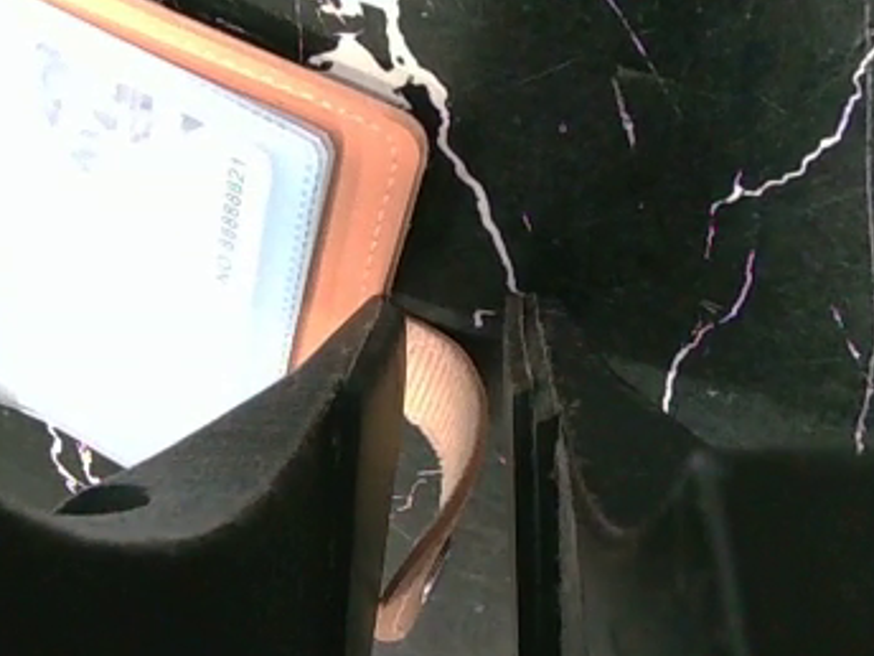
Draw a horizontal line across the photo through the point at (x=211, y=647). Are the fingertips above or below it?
above
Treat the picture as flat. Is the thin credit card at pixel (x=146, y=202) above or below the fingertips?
above
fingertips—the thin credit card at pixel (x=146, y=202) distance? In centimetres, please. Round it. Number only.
5
